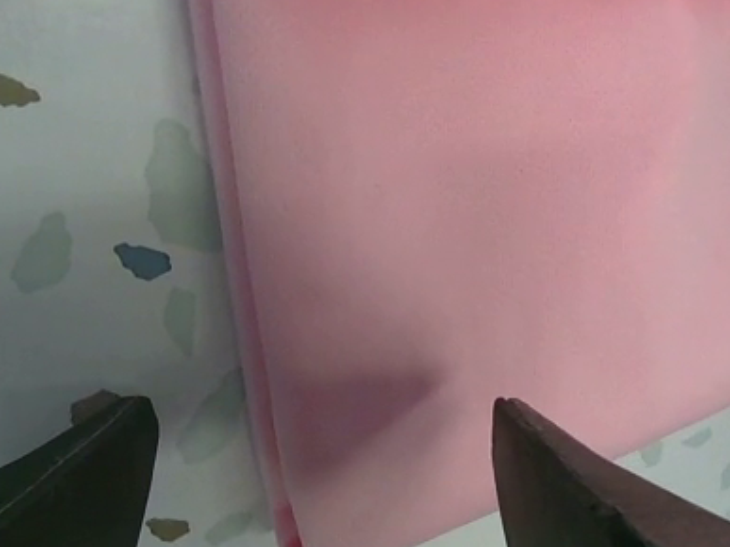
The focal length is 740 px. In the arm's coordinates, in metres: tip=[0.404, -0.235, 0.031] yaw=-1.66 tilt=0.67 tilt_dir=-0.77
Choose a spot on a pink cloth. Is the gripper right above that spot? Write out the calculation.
Pink cloth: at (572, 104)
Where the gripper would land: (311, 402)
Error right in the picture ≈ 0.059 m
Error up in the picture ≈ 0.059 m
Picture right, in the arm's axes = (cos(yaw), sin(yaw)) = (cos(-1.66), sin(-1.66)) = (-0.089, -0.996)
Picture up, in the arm's axes = (-sin(yaw), cos(yaw)) = (0.996, -0.089)
Move = error right × picture right + error up × picture up = 0.059 × (-0.089, -0.996) + 0.059 × (0.996, -0.089) = (0.054, -0.064) m
Goal = tip + move = (0.404, -0.235) + (0.054, -0.064) = (0.458, -0.299) m
Distance to move = √(0.054² + (-0.064)²) = 0.084 m
Lined up (within 0.02 m)? 0.084 ≥ 0.02, so no
